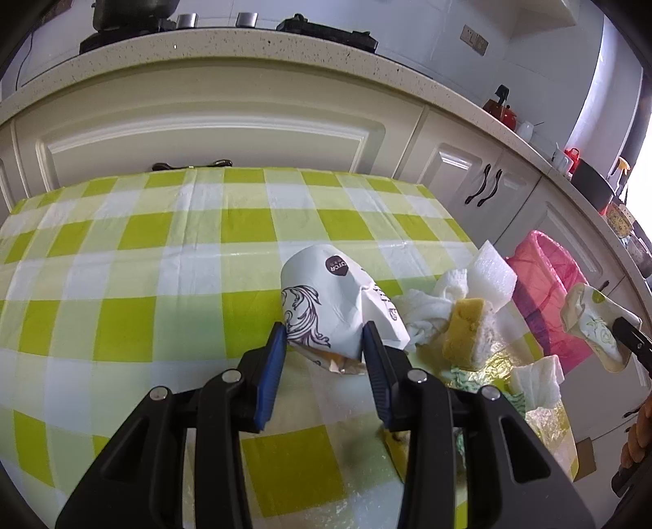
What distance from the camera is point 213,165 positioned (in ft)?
1.084

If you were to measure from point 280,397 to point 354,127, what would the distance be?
386 mm

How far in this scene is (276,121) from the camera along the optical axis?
319 mm

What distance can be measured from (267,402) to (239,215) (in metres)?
0.223

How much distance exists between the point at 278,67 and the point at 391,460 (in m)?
0.427

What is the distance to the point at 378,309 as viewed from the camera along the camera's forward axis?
0.129 meters

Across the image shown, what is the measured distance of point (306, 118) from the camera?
0.328m

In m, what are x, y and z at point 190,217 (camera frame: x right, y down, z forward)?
(-0.145, -0.055, 0.240)

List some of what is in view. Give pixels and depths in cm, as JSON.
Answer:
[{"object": "checked worktop", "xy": [162, 252], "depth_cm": 20.1}, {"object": "crumpled white printed paper bag", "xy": [326, 301], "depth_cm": 12.3}]

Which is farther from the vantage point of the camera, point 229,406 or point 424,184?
point 424,184

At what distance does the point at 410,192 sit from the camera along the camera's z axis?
0.414 metres

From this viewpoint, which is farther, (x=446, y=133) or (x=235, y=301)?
(x=446, y=133)

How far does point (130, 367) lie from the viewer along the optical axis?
0.423 ft

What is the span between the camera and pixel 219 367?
15.4 cm

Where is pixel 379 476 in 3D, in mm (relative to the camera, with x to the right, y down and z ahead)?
(37, 142, 125)

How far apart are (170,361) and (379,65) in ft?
1.330

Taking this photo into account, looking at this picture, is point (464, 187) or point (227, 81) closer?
point (227, 81)

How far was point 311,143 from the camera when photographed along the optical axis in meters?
0.363
